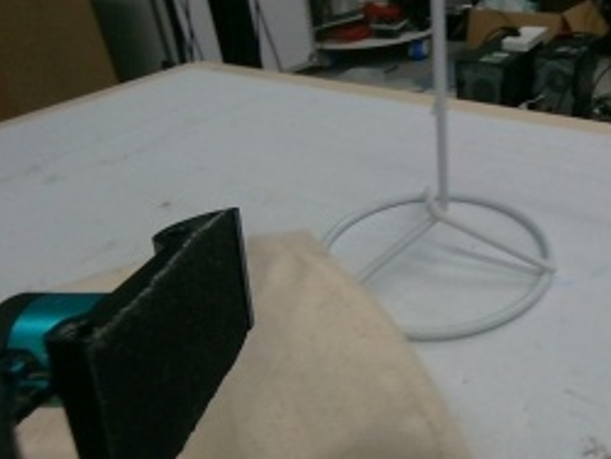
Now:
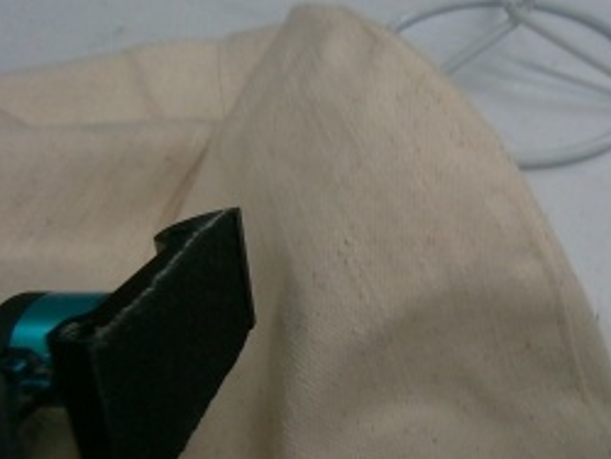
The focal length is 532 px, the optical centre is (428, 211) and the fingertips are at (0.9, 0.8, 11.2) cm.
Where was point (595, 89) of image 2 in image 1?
[506, 265]
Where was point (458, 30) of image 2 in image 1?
[394, 224]
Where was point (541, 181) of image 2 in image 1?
[461, 349]
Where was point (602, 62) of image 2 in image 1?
[506, 245]
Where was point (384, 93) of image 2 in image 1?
[309, 304]
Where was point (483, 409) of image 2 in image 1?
out of view
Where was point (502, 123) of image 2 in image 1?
[429, 302]
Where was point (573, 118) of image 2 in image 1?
[488, 292]
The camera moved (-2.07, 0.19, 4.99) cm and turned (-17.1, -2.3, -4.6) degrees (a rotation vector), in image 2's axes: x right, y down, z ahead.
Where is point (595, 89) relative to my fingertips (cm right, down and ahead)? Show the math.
Match in image 1: (506, 265)
Lens distortion: small
Corrected for the turn = (506, 265) rotated by (17.1, 2.3, 4.6) degrees = (531, 112)
Disparity in x = 531 - 595 = -64 px
Pixels from centre = 531 - 428 = 103 px
Depth = (focal length * move right - pixels from centre * move ahead) / disparity = (532 * (-2.07) - 103 * 4.99) / (-64) = (-1101.24 - 513.97) / (-64) = -1615.21 / (-64) = 25.2 cm
Right of the camera = (x - centre x) * depth / focal length = (595 - 428) * 25.2 / 532 = 7.9 cm
Down from the camera = (y - centre y) * depth / focal length = (89 - 211) * 25.2 / 532 = -5.8 cm
Offset = (right, down, depth) - fingertips = (7.9, -5.8, 25.2) - (0.9, 0.8, 11.2) = (7.0, -6.6, 14.0) cm
Between the fingers? no
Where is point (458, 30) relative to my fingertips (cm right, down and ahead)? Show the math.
Match in image 1: (394, 224)
Lens distortion: small
Corrected for the turn = (394, 224) rotated by (17.1, 2.3, 4.6) degrees = (420, 60)
Disparity in x = 420 - 458 = -38 px
Pixels from centre = 420 - 428 = -8 px
Depth = (focal length * move right - pixels from centre * move ahead) / disparity = (532 * (-2.07) - (-8) * 4.99) / (-38) = (-1101.24 - (-39.92)) / (-38) = -1061.32 / (-38) = 27.9 cm
Right of the camera = (x - centre x) * depth / focal length = (458 - 428) * 27.9 / 532 = 1.6 cm
Down from the camera = (y - centre y) * depth / focal length = (30 - 211) * 27.9 / 532 = -9.5 cm
Offset = (right, down, depth) - fingertips = (1.6, -9.5, 27.9) - (0.9, 0.8, 11.2) = (0.7, -10.3, 16.7) cm
Between the fingers? no
